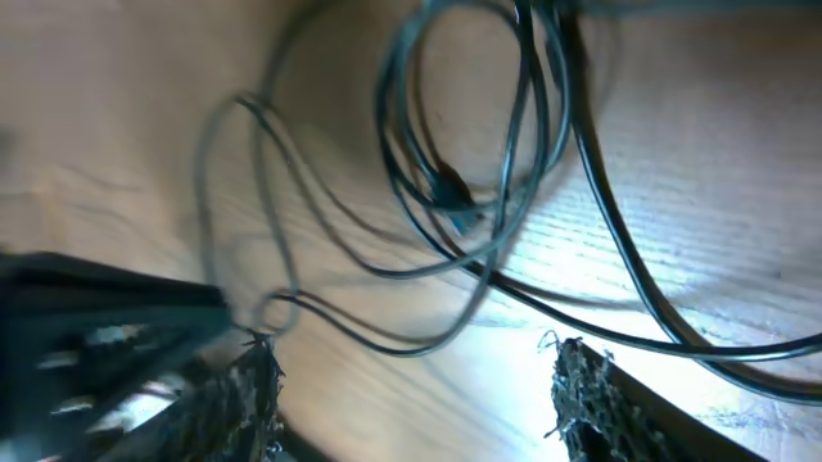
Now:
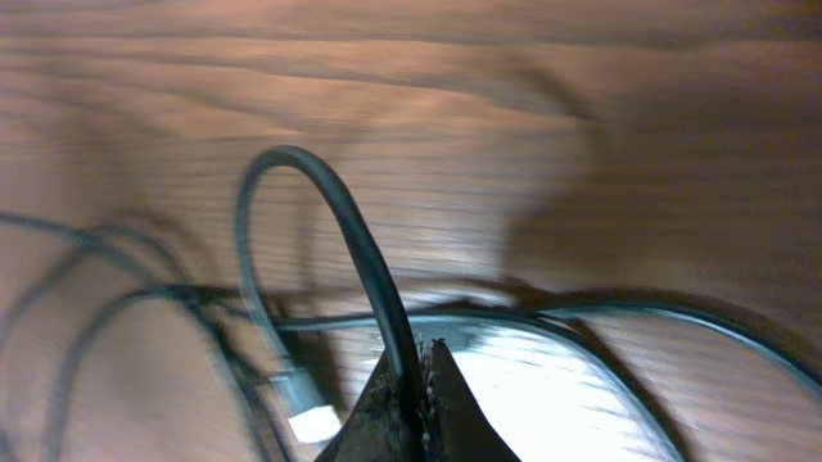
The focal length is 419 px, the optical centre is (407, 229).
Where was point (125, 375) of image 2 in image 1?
[357, 174]
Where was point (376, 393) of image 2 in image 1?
on the gripper
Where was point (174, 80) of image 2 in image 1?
out of view
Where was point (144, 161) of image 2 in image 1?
out of view
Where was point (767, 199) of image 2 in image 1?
out of view
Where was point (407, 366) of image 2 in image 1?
on the gripper
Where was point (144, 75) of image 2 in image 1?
out of view
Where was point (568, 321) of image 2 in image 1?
out of view
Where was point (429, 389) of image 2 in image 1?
on the gripper
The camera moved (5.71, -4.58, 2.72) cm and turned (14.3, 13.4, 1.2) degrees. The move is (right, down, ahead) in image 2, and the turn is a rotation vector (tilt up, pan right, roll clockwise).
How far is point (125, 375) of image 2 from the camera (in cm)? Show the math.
Same point in image 1: (357, 174)
Lens distortion: small
Corrected for the turn = (357, 174) rotated by (-14.3, -13.4, -1.2) degrees = (252, 282)
Disparity in x = 252 - 125 = 127 px
Pixels from centre = 252 - 407 = -155 px
Depth = (focal length * move right - pixels from centre * move ahead) / disparity = (419 * 5.71 - (-155) * 2.72) / 127 = (2392.49 - (-421.6)) / 127 = 2814.09 / 127 = 22.2 cm
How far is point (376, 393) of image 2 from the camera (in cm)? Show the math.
Same point in image 1: it moves with the camera, so can't triangulate
Depth: about 7.1 cm
